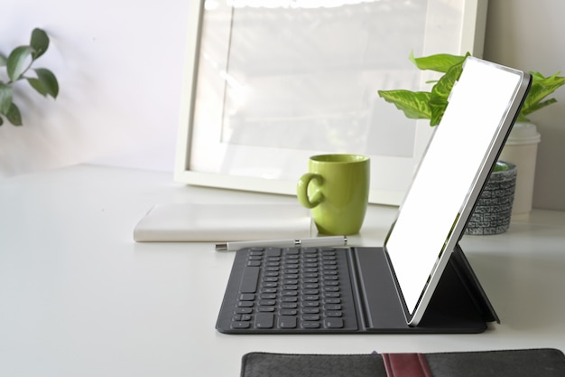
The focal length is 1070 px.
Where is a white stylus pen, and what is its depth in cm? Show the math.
Pixel: (283, 243)
Edges: (216, 246), (347, 240)
Size in the image = sqrt((347 - 216)^2 + (246 - 240)^2) = 131 px
Real size ≈ 15.8 cm
Distance = focal length * real size / size in the image = 1070 * 15.8 / 131 = 129.1 cm
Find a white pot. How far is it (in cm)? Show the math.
Pixel: (523, 162)
Edges: (522, 122), (523, 213)
Size in the image = sqrt((523 - 522)^2 + (213 - 122)^2) = 91 px
Real size ≈ 12.0 cm
Distance = focal length * real size / size in the image = 1070 * 12.0 / 91 = 141.1 cm
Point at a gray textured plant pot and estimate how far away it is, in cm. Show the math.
Pixel: (495, 203)
Edges: (480, 234), (512, 164)
Size in the image = sqrt((512 - 480)^2 + (234 - 164)^2) = 77 px
Real size ≈ 9.6 cm
Distance = focal length * real size / size in the image = 1070 * 9.6 / 77 = 133.4 cm
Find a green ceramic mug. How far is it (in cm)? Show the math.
Pixel: (336, 192)
Edges: (336, 155), (337, 233)
Size in the image = sqrt((337 - 336)^2 + (233 - 155)^2) = 78 px
Real size ≈ 9.8 cm
Distance = focal length * real size / size in the image = 1070 * 9.8 / 78 = 134.4 cm
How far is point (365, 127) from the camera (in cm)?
152.0
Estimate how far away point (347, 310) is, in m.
1.091
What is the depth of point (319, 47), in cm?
154.3
